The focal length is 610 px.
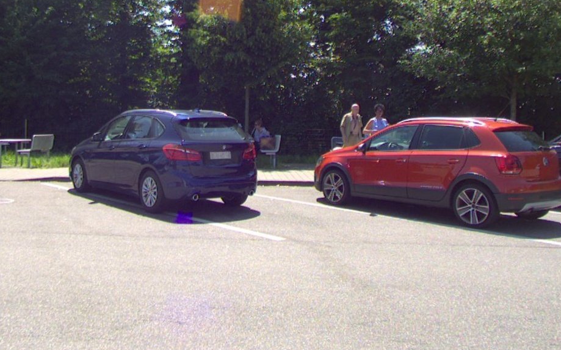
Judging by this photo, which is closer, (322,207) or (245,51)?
(322,207)

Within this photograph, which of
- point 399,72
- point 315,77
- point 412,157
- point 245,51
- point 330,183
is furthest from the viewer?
point 315,77

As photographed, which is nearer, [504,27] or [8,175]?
[8,175]

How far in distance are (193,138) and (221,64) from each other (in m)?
10.2

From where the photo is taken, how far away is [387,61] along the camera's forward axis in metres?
25.2

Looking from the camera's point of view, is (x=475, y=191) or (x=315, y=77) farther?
(x=315, y=77)

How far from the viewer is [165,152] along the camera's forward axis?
8.92 m

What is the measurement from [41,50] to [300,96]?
13439mm

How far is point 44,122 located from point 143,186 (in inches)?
875

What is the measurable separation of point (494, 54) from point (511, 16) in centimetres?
222

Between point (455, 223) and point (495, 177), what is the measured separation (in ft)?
2.76

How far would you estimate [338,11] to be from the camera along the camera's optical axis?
27.6m

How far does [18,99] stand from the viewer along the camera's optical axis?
87.7 ft

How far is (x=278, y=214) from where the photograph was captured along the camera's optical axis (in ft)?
30.6

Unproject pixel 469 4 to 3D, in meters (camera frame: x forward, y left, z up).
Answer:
(17.74, -5.22, 4.63)

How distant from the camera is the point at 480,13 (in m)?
19.0

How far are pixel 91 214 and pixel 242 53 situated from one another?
9575 millimetres

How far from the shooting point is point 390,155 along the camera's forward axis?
989cm

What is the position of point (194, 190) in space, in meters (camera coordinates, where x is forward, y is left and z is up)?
(8.78, 1.25, -0.23)

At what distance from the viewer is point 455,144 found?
9.20 meters

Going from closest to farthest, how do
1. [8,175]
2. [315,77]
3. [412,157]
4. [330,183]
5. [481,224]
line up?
[481,224] < [412,157] < [330,183] < [8,175] < [315,77]

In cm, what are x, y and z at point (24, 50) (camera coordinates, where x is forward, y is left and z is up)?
(2370, 1062, 492)

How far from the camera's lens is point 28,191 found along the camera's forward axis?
1089 cm
